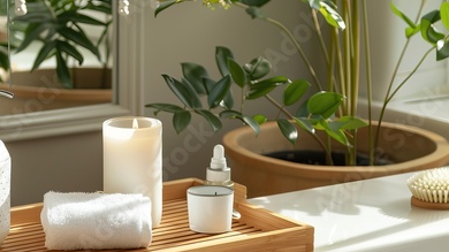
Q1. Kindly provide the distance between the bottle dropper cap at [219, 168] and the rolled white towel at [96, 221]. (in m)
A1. approximately 0.20 metres

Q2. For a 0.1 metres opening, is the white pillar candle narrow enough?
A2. yes

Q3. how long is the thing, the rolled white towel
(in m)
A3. approximately 0.12 metres

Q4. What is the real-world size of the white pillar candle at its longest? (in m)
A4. approximately 0.12 metres

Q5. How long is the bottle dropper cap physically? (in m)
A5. approximately 0.05 metres

